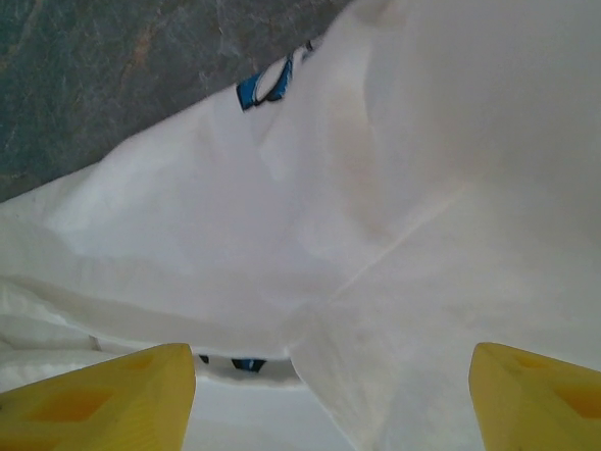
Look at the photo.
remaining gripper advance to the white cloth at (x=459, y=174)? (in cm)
Approx. 7.5 centimeters
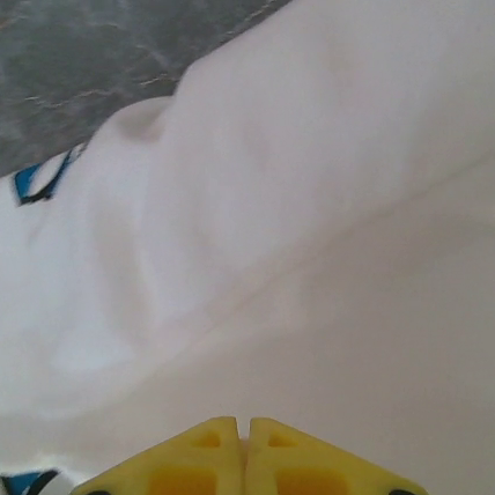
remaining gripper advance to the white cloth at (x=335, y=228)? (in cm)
Approx. 6.9 centimeters
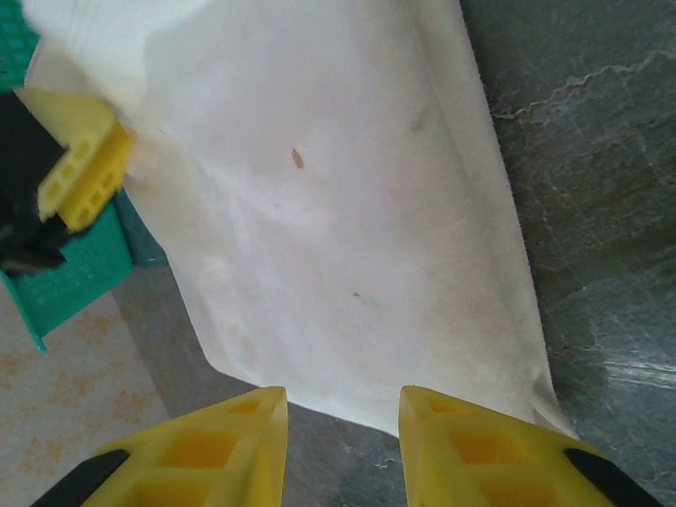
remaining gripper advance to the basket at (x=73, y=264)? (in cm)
Approx. 26.2 centimeters
